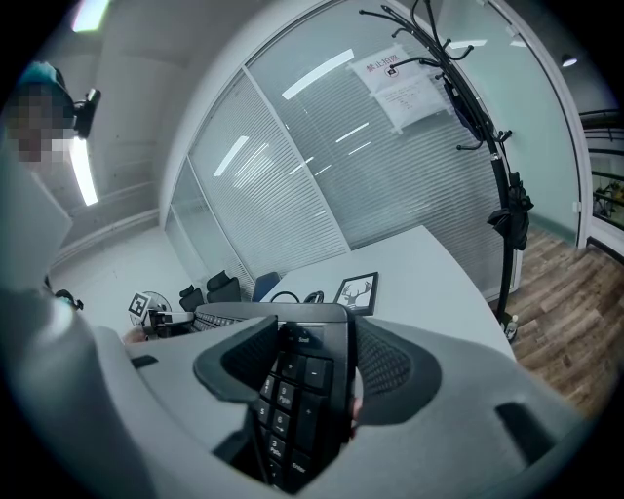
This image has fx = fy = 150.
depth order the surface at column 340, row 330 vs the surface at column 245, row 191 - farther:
The surface at column 245, row 191
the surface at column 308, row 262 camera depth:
1091 millimetres
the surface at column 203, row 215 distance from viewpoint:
1469 millimetres
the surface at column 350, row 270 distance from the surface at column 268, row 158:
885 millimetres
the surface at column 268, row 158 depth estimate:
892 millimetres
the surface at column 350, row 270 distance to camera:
669 millimetres
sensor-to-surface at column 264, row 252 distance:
1247 millimetres
